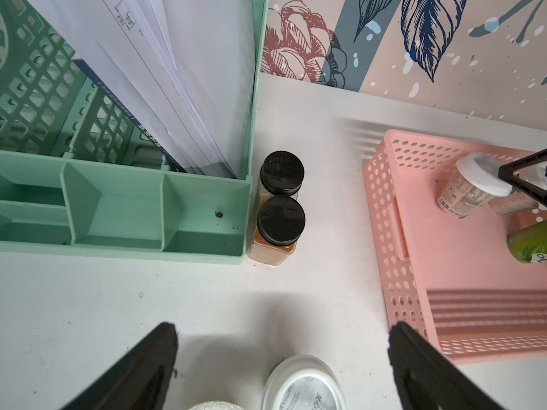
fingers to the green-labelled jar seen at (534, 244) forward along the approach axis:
215 mm
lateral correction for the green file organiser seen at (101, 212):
195 mm to the left
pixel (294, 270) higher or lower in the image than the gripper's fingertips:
higher
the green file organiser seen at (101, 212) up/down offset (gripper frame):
35 mm down
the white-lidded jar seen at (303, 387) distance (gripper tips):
133 mm
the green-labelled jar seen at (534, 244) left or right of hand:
right
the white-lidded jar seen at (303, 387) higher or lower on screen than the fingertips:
lower
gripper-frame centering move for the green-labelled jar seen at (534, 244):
374 mm to the right, then 122 mm down
